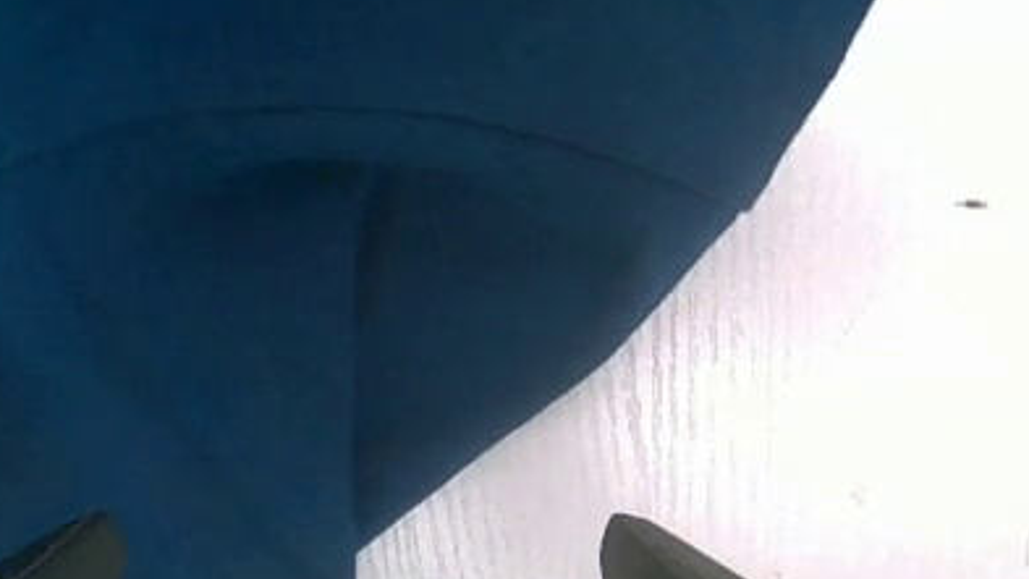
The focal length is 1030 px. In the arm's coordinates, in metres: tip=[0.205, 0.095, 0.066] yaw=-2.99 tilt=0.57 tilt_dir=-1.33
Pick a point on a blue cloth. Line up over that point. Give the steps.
Blue cloth: at (187, 148)
Where the gripper would land: (383, 401)
Gap right in the image ≈ -0.036 m
Gap up in the image ≈ 0.048 m
Image right, in the arm's axes = (cos(yaw), sin(yaw)) = (cos(-2.99), sin(-2.99)) = (-0.989, -0.151)
Image up, in the arm's axes = (-sin(yaw), cos(yaw)) = (0.151, -0.989)
Move = gap right × image right + gap up × image up = -0.036 × (-0.989, -0.151) + 0.048 × (0.151, -0.989) = (0.043, -0.042) m
Goal = tip + move = (0.205, 0.095) + (0.043, -0.042) = (0.248, 0.053) m
Distance to move = √(0.043² + (-0.042)²) = 0.060 m
Lined up already (within 0.02 m)? 0.060 ≥ 0.02, so no
